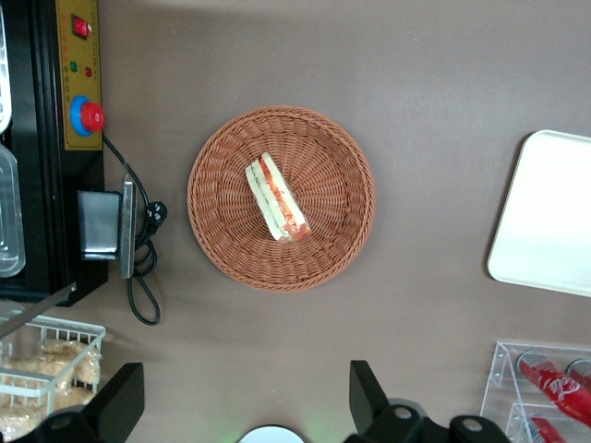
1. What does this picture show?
A gray work surface seen from above, with food on a round woven mat in the middle, a black machine at the left, a white tray at the right, and containers of items in the lower corners.
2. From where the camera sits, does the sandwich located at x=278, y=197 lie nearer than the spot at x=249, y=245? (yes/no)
Yes
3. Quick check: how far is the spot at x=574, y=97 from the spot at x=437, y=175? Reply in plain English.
The estimated distance from the spot at x=437, y=175 to the spot at x=574, y=97 is 25 centimeters.
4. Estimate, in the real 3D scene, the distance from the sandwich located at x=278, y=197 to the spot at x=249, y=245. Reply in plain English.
From the sandwich located at x=278, y=197 to the spot at x=249, y=245 it is 13 centimeters.
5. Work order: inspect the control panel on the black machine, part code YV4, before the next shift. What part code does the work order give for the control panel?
The part code given is YV4.
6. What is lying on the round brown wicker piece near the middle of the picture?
A wrapped sandwich
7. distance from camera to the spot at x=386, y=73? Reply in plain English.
The distance between the lens and the spot at x=386, y=73 is 57 centimeters.
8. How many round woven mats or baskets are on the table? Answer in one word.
One
